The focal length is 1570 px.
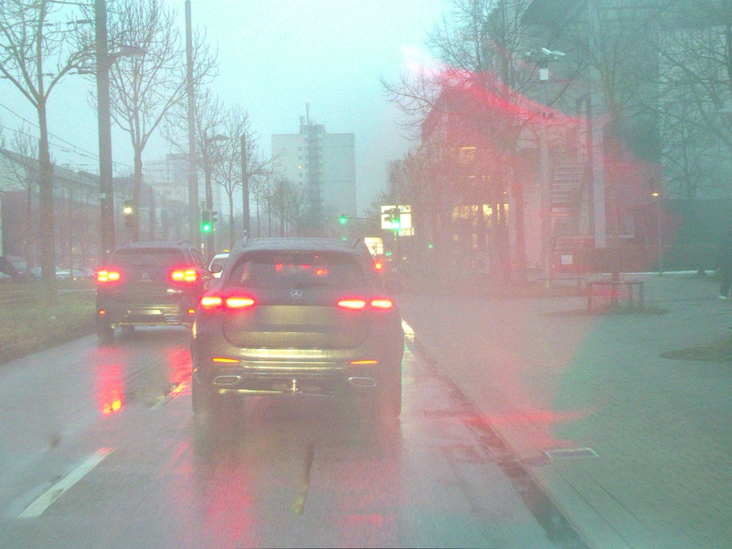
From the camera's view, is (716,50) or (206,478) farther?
(716,50)

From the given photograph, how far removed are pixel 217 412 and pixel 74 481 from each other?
2.78 metres

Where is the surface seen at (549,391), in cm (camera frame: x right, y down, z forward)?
(188, 119, 1606)

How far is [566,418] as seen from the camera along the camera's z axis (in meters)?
13.8

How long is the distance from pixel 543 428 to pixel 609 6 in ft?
69.1

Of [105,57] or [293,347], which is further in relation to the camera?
[105,57]

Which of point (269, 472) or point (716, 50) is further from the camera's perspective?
point (716, 50)

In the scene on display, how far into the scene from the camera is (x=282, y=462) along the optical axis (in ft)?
42.0

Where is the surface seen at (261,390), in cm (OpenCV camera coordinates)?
(-86, 94, 1286)

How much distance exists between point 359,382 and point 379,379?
0.17 metres

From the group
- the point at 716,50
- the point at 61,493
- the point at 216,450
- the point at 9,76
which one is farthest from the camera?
the point at 9,76

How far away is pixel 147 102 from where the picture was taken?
149 feet

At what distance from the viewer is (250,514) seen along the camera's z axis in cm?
1275

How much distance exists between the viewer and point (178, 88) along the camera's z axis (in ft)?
150

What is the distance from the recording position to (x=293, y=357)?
1289 cm

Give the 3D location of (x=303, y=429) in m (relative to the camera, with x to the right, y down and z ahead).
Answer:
(-0.52, 1.27, 12.89)

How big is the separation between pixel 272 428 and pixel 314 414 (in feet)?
1.19

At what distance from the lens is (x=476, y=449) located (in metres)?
12.8

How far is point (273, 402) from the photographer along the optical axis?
12862 mm

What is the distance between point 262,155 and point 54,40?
21.1 meters

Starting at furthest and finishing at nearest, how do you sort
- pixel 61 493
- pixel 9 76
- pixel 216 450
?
pixel 9 76 > pixel 216 450 > pixel 61 493

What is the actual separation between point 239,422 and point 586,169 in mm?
39074

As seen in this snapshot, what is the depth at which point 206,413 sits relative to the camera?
1287 centimetres
